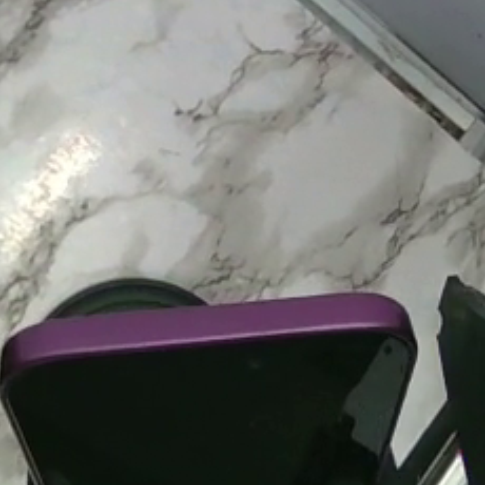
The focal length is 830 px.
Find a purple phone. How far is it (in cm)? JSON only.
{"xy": [207, 443], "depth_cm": 15.5}
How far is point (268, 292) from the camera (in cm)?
41.7
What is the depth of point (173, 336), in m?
0.131
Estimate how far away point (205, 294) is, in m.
0.409
